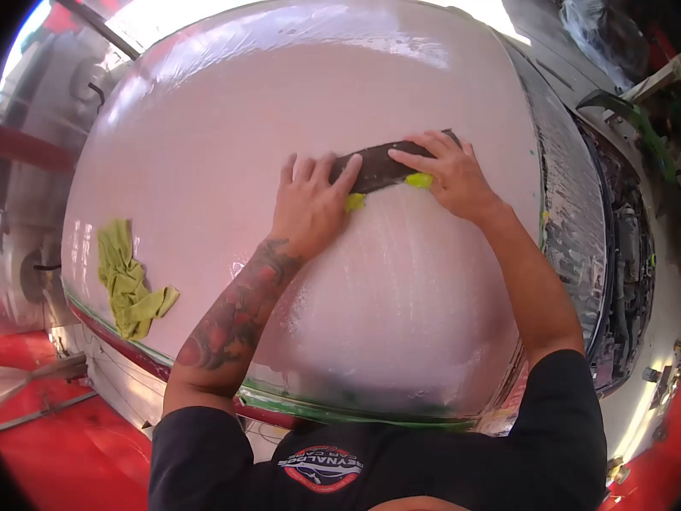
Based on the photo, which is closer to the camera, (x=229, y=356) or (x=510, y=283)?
(x=229, y=356)

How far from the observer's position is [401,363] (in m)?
0.352

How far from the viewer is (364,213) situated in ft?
1.172

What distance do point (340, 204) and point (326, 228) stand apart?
33mm

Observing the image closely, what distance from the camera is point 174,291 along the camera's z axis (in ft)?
1.231

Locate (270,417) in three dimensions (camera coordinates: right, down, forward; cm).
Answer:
(-12.1, 27.5, 37.4)

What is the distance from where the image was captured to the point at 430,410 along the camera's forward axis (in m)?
0.355

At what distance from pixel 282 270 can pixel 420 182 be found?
0.215 metres

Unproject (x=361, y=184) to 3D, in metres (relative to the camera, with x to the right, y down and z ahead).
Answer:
(0.028, -0.095, 0.343)

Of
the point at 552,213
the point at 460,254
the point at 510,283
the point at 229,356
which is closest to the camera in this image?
the point at 229,356

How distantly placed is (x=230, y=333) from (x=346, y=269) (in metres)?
0.173

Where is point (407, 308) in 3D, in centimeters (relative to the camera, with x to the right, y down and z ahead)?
(9.2, 7.3, 35.0)

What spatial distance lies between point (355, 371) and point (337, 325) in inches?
2.94

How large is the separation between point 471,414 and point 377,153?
46.5 centimetres

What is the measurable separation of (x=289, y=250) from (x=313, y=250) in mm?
28

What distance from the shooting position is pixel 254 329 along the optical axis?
0.901 ft

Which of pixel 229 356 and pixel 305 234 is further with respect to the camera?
pixel 305 234

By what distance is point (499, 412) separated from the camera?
0.398 m

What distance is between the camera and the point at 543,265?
0.259m

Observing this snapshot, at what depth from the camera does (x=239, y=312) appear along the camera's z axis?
10.46 inches

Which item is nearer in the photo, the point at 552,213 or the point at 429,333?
the point at 429,333

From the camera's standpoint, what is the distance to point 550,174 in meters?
0.400

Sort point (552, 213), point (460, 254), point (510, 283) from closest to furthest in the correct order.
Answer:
point (510, 283), point (460, 254), point (552, 213)
